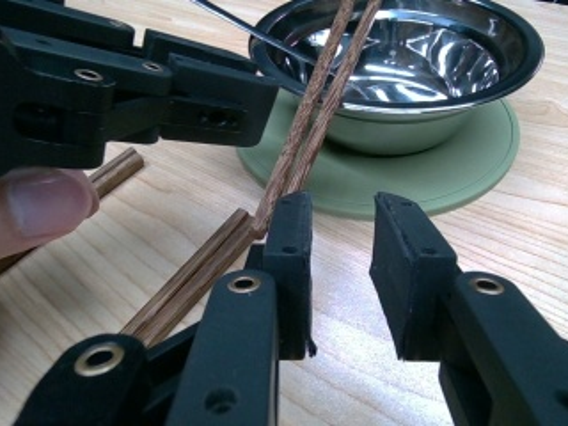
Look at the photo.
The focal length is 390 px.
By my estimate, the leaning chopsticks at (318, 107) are 13.7 centimetres from the camera.
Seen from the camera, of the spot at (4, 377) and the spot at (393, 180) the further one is the spot at (393, 180).
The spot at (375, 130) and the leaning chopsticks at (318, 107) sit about 4.1 centimetres from each other.
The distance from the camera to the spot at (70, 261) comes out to 17.5 centimetres.
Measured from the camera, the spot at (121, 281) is 16.5 centimetres away.
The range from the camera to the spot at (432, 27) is 21.7 centimetres.
